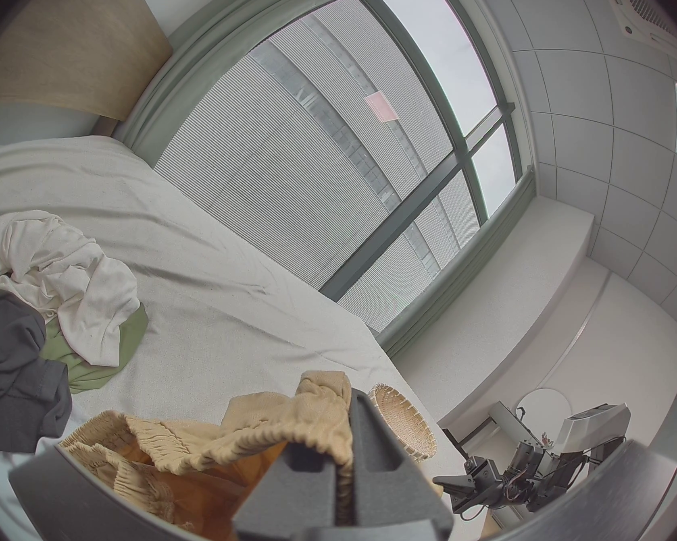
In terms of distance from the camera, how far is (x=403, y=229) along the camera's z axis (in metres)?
1.467

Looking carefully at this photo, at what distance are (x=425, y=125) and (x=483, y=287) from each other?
1.593 metres

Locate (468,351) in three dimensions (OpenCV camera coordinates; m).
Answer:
(1.196, 0.730, 1.643)

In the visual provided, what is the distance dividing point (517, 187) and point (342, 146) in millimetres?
1979

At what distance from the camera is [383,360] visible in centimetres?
115.5

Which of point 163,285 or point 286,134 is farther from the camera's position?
point 286,134

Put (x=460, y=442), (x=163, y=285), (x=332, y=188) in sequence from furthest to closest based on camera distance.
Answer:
(x=460, y=442), (x=332, y=188), (x=163, y=285)

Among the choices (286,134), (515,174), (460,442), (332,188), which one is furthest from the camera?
(515,174)

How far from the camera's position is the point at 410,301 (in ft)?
6.264

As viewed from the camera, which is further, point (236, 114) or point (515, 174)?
point (515, 174)

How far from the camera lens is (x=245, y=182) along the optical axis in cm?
103.8

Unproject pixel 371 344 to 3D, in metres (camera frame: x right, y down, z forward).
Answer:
(0.211, 0.469, 1.267)

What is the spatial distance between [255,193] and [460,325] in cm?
204.6

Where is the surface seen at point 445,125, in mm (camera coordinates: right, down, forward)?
(824, -1137, 1332)

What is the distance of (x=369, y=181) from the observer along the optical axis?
1352mm

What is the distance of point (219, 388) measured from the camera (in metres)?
0.282

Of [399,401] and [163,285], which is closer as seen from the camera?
[163,285]

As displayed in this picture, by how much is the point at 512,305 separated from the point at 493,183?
3.996 ft

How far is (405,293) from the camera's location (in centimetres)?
183.1

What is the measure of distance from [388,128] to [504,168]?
4.911 feet

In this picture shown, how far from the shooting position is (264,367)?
40.5cm

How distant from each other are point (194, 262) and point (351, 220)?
3.601 feet

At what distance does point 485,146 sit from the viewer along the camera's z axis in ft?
4.917
